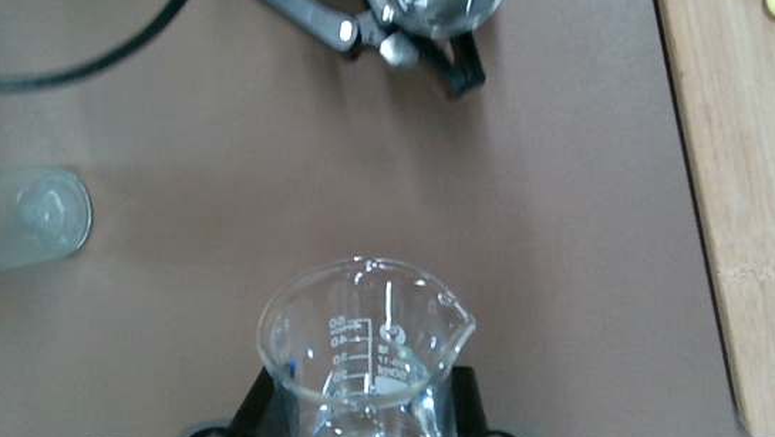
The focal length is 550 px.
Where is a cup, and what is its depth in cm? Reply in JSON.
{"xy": [13, 215], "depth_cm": 35.6}
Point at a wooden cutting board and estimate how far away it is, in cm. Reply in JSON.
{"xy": [755, 76], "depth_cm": 28.2}
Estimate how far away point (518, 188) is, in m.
0.334
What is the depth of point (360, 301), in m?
0.186
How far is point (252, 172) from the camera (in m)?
0.377
